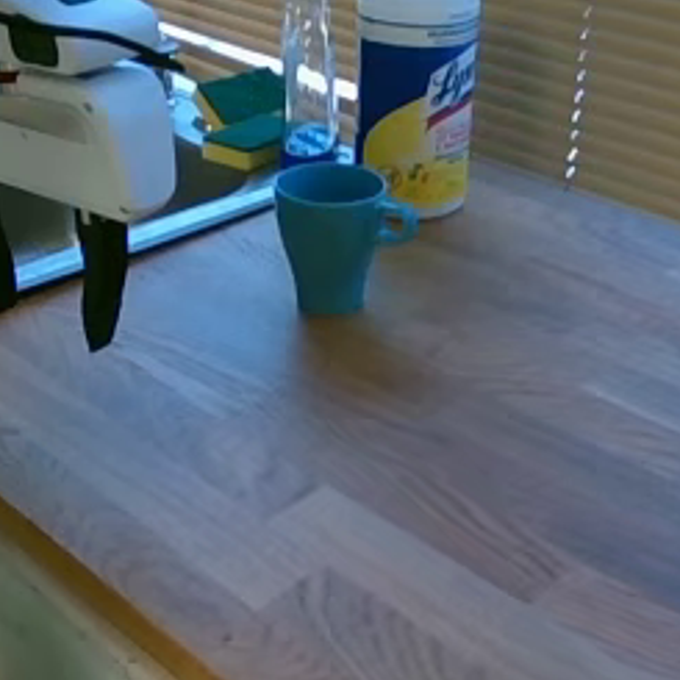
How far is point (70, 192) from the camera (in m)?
0.586
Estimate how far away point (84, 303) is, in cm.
63.2
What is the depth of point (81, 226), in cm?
60.4
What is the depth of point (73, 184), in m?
0.581
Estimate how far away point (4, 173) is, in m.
0.613
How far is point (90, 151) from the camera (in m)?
0.563
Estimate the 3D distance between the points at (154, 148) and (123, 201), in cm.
3.1
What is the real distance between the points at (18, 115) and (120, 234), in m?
0.084
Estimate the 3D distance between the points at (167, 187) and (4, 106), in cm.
10.4
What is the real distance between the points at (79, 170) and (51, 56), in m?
0.066
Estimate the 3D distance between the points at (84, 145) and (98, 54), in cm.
5.4
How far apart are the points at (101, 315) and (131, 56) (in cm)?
15.8
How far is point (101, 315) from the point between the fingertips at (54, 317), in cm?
5.4
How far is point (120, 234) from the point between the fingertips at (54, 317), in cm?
9.1
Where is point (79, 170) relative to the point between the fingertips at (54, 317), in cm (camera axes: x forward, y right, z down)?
-10.2, 3.9, -7.2
